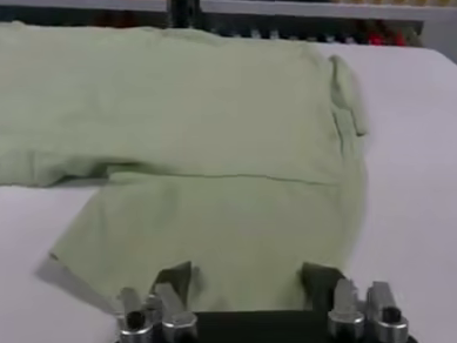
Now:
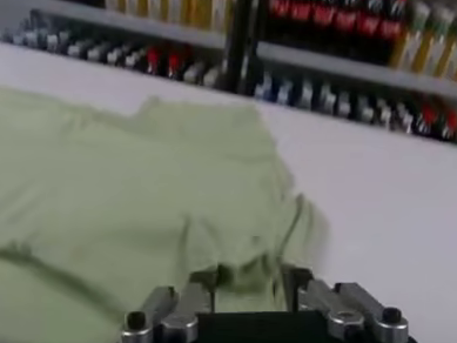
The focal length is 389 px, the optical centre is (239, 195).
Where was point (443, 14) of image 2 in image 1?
out of view
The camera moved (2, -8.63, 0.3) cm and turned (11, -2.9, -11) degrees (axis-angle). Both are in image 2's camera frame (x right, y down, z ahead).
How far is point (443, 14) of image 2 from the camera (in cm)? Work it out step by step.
Match in image 1: out of view, so can't triangulate
Depth by eye ≈ 117.1 cm
